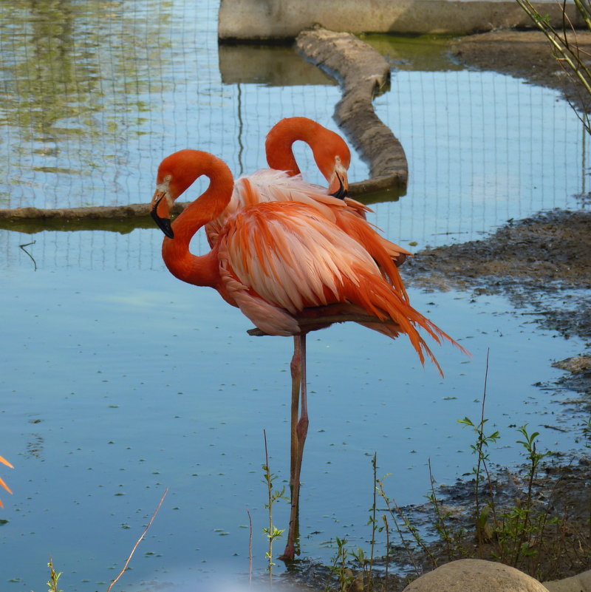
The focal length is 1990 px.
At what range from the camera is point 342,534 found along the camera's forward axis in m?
7.10

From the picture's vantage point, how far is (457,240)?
42.7 ft

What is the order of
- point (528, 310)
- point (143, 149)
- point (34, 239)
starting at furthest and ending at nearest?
point (143, 149), point (34, 239), point (528, 310)

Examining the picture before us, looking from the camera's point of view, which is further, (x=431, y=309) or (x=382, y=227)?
(x=382, y=227)

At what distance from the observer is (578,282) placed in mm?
11437

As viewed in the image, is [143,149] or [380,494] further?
[143,149]

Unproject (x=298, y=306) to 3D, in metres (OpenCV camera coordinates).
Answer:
(0.01, 0.04, 6.95)

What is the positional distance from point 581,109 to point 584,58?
5.30 m

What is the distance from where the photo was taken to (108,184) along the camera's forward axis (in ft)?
50.1

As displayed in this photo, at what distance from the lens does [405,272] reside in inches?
466

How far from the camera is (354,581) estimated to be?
610cm

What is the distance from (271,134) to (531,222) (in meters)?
5.42

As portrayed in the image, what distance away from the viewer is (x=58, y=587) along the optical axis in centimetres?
647

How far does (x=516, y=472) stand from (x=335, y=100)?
545 inches

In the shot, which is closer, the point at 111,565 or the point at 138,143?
the point at 111,565

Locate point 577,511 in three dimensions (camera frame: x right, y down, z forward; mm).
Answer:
(995, 759, 7008)

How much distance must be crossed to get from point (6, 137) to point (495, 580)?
532 inches

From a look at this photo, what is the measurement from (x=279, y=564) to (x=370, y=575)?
1.43m

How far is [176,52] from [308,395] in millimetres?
18217

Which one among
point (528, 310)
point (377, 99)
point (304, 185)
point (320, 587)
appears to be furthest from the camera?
point (377, 99)

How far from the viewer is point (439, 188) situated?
602 inches

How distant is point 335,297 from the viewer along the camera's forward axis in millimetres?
6883

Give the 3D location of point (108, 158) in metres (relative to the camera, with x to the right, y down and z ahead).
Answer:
(-1.56, -1.15, 16.56)
